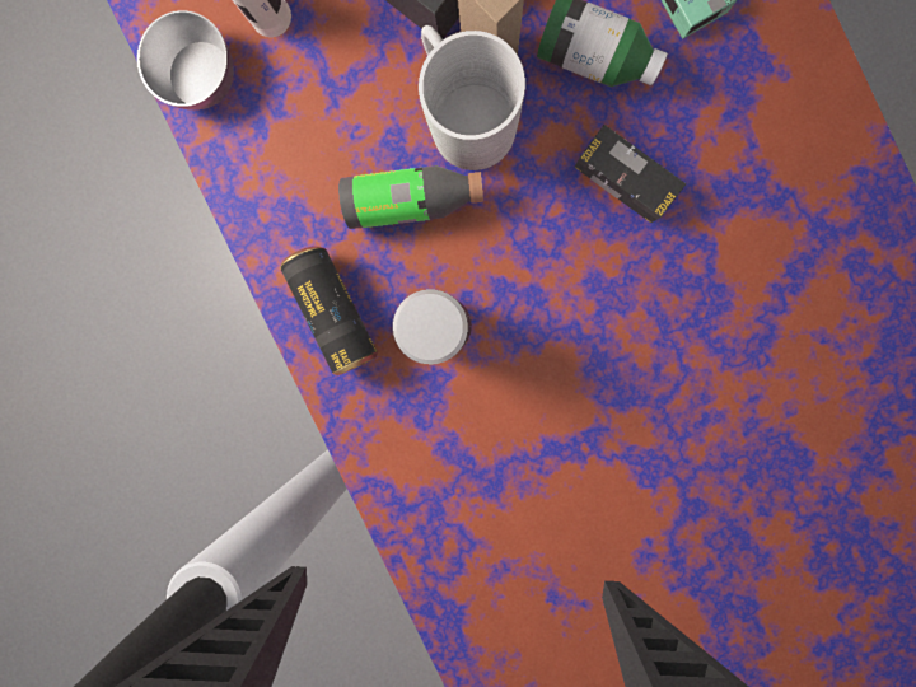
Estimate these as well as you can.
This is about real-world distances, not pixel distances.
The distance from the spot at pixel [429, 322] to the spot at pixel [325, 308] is 13.6 cm.
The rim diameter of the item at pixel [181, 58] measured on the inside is 9.5 cm.
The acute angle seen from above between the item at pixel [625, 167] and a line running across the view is 36 deg.
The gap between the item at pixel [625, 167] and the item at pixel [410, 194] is 10.2 cm.
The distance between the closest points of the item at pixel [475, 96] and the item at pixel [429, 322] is 13.9 cm.
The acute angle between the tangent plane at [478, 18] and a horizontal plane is 90 deg.
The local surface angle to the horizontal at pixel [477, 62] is 89 deg.
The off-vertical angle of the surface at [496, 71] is 1 deg.
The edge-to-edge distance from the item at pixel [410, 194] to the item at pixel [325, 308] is 3.4 cm.
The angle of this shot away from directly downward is 4 deg.
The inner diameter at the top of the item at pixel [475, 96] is 8.8 cm.
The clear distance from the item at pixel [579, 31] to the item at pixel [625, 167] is 4.2 cm.
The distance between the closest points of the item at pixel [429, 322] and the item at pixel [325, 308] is 4.2 cm.
